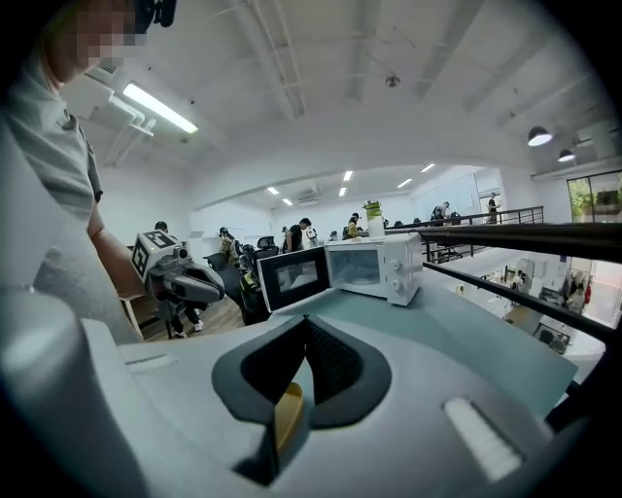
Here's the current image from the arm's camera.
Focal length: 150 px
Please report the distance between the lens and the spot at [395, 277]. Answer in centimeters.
49.3 cm.
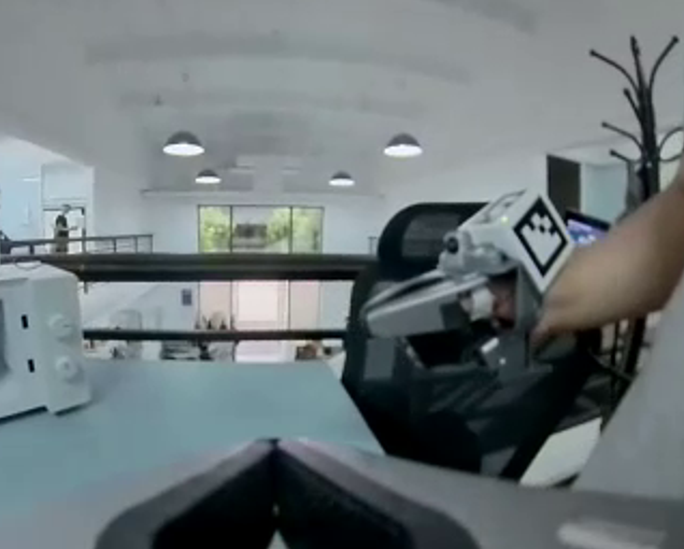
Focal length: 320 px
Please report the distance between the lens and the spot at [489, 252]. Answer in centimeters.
28.2 cm.
